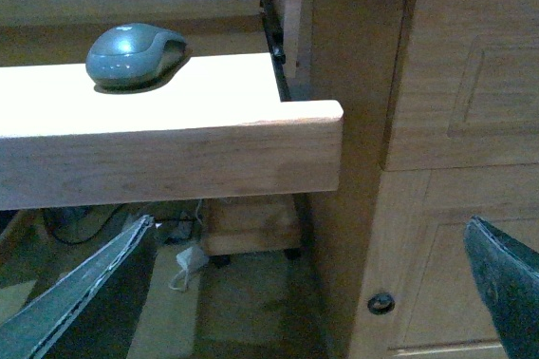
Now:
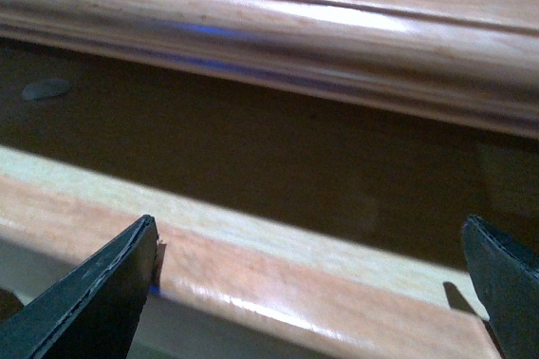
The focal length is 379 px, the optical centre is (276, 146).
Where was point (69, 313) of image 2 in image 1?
on the gripper
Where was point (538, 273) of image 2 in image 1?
on the gripper
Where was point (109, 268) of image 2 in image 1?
on the gripper
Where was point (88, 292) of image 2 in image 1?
on the gripper
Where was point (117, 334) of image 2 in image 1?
on the gripper
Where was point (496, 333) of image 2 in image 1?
on the gripper
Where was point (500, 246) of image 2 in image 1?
on the gripper
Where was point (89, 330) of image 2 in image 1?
on the gripper
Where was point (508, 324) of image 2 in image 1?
on the gripper
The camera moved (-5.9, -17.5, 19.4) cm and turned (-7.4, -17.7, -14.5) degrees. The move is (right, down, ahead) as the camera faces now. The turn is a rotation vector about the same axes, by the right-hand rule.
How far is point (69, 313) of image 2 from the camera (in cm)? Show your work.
In image 1: it moves with the camera, so can't triangulate
Estimated depth ≈ 6.6 cm
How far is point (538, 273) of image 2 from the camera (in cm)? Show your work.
In image 1: it moves with the camera, so can't triangulate
Estimated depth ≈ 7.7 cm
